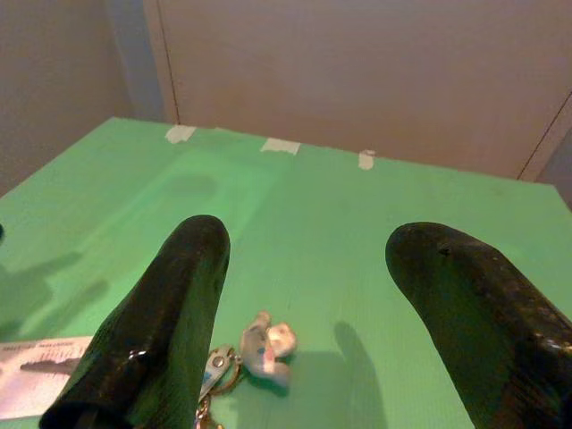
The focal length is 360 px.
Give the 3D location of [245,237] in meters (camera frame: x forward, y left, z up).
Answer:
(0.331, 0.034, -0.025)

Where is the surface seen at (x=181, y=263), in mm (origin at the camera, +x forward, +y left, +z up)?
(73, 20, -11)

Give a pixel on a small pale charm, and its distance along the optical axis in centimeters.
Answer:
(265, 344), 22.2 centimeters

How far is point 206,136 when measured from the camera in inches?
18.75

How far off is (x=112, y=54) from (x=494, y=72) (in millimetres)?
829

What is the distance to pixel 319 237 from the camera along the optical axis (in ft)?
1.100

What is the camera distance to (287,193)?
1.265 ft

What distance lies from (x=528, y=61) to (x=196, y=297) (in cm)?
81.2

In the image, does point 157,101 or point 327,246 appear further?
point 157,101

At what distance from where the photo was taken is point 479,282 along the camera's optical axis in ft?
0.221

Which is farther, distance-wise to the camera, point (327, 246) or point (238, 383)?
point (327, 246)

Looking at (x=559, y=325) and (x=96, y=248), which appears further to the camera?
(x=96, y=248)

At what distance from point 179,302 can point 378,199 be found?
0.344 m

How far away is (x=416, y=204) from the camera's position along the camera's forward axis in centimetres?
38.4

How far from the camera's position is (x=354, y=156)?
0.453 m

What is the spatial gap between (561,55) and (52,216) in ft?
2.721

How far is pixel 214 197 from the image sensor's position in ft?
1.233

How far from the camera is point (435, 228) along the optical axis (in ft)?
0.288
